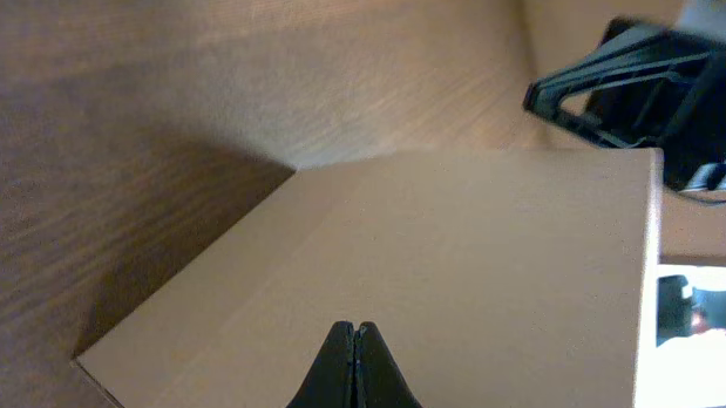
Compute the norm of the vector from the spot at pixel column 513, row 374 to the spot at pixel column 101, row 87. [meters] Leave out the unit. 0.248
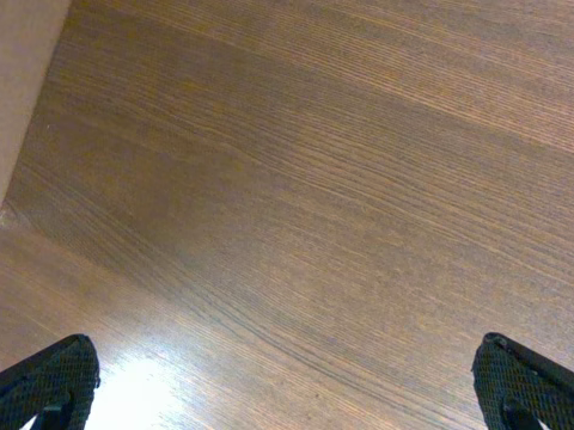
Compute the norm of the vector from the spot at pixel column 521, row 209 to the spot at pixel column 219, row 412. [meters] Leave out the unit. 0.349
